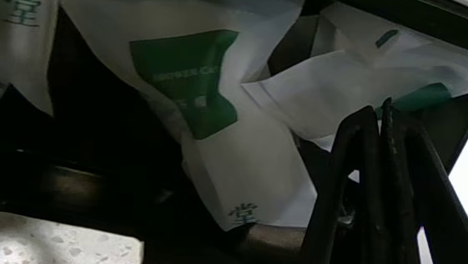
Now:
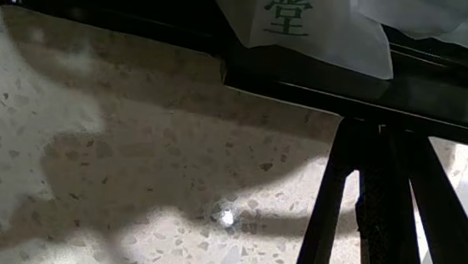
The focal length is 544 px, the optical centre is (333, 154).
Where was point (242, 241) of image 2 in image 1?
hidden
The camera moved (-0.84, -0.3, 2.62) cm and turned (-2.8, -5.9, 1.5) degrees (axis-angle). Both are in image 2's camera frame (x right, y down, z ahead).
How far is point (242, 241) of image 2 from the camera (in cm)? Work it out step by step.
Same point in image 1: hidden, so can't triangulate
Estimated depth ≈ 19.6 cm
